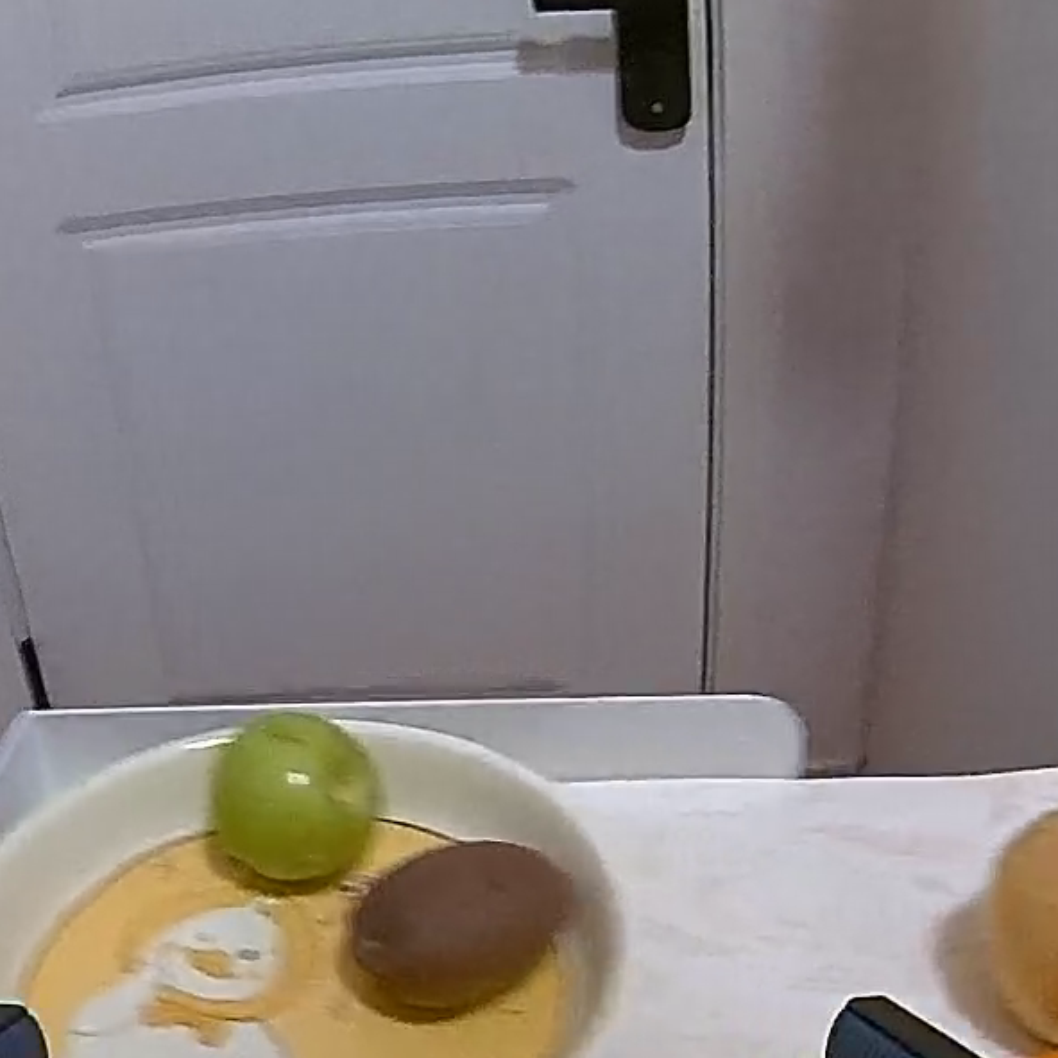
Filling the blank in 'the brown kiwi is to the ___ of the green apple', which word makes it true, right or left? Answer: Right.
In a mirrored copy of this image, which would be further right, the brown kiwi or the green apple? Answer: The green apple.
